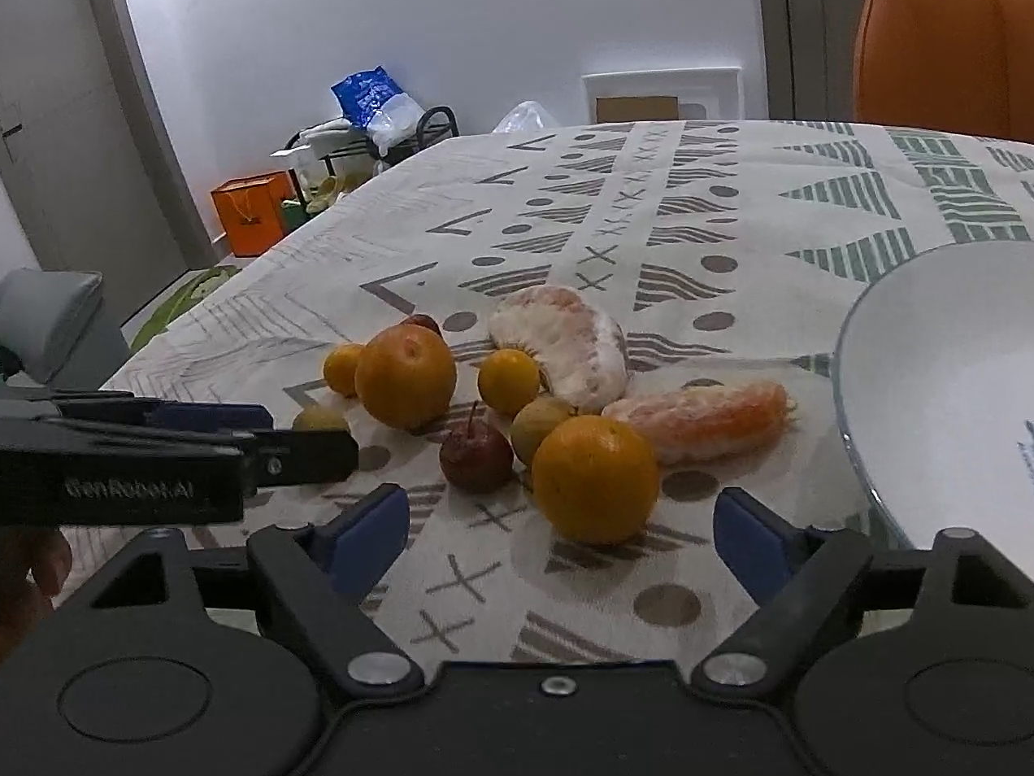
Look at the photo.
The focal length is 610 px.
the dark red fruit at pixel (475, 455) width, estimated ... 26 millimetres.
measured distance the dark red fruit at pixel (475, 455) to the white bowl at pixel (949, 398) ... 173 millimetres.
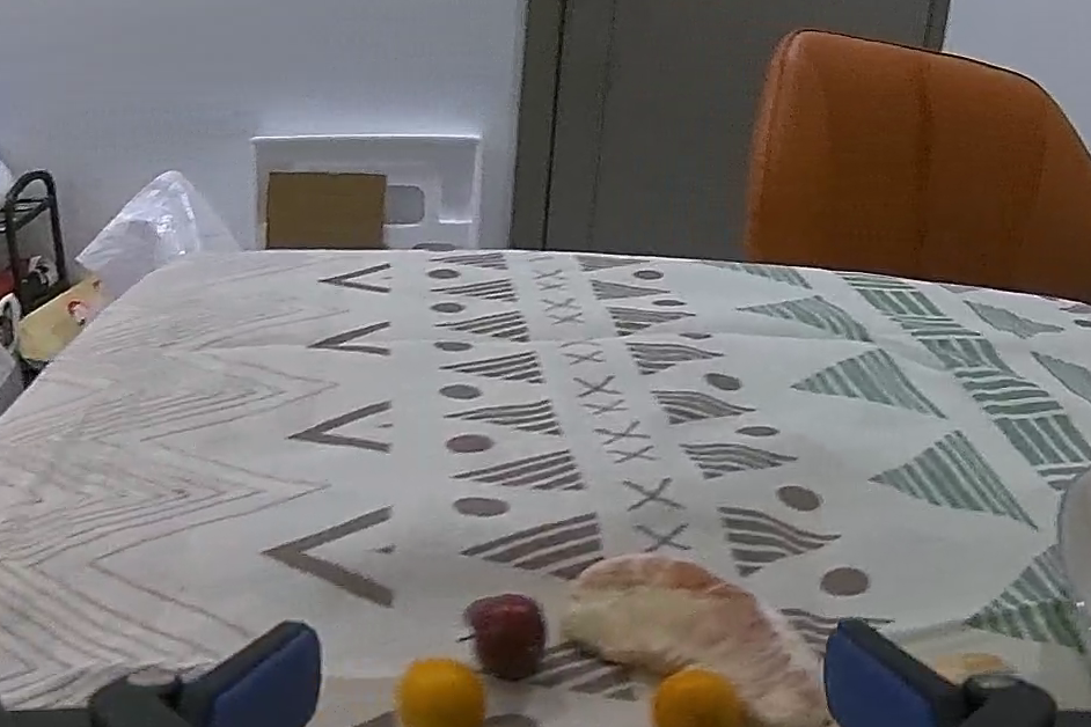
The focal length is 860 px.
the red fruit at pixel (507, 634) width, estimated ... 22 millimetres.
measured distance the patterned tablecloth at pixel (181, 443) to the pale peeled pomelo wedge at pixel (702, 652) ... 223 millimetres.
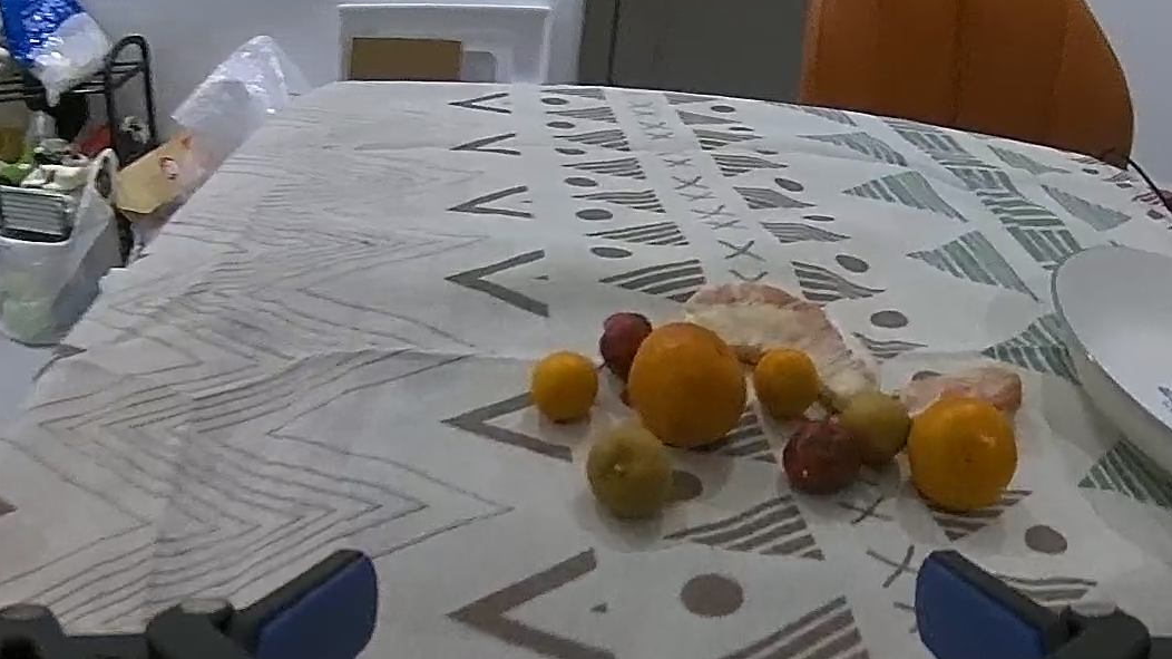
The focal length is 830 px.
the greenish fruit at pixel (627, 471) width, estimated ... 26 millimetres.
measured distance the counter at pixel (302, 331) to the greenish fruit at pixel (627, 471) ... 149 millimetres.
